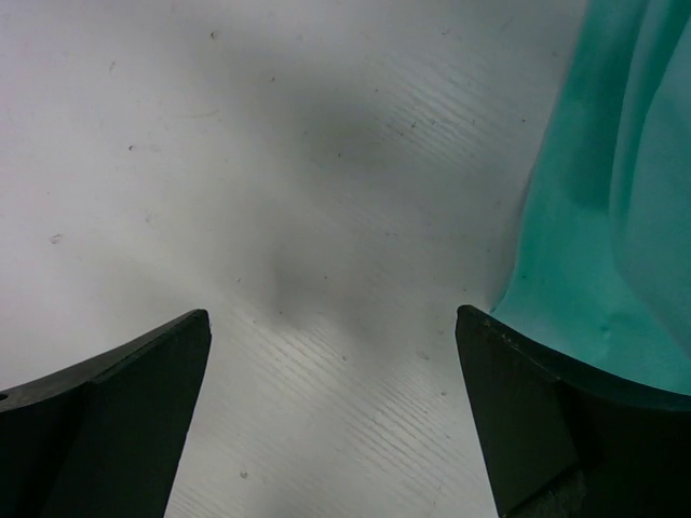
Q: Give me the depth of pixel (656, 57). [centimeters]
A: 16.7 cm
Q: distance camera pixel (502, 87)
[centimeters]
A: 17.9 cm
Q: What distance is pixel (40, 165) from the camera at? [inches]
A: 8.0 in
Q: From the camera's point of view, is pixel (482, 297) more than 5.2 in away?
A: Yes
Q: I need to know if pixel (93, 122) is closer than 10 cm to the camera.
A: No
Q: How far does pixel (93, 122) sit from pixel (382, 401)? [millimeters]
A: 189 mm
